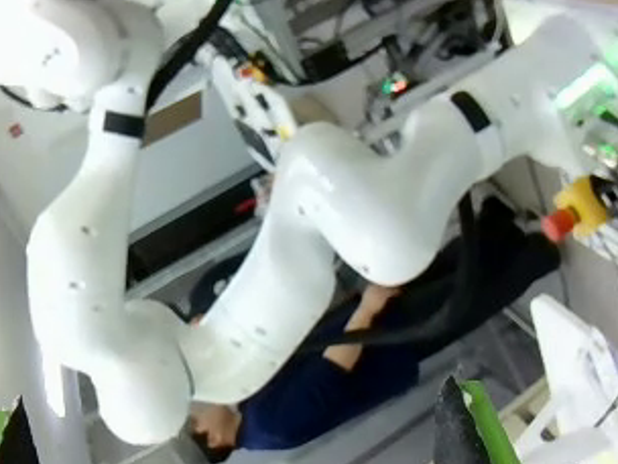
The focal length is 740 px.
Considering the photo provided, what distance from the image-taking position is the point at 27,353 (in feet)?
15.068

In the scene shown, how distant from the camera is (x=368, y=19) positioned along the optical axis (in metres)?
2.449

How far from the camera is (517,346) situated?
13.519ft

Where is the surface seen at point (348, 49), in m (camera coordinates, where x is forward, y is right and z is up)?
(2.388, 0.137, 0.591)

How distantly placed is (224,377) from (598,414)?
2.119 ft

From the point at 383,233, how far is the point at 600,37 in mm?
360

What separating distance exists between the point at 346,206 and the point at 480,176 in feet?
0.631

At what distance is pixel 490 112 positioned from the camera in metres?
0.820

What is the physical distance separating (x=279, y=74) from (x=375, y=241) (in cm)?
176.2

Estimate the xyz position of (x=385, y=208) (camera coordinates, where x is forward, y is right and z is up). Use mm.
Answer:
(746, 77, 23)

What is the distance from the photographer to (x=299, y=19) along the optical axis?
242.2cm

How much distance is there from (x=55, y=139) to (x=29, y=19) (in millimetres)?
5937

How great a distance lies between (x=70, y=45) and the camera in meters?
0.667

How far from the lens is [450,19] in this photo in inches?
104.77

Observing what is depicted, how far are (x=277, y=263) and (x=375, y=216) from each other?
11.7 centimetres

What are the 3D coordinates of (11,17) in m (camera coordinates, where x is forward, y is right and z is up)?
(0.659, -0.284, 0.209)

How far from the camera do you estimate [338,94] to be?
282.7 centimetres

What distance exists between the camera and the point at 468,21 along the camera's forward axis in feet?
8.785
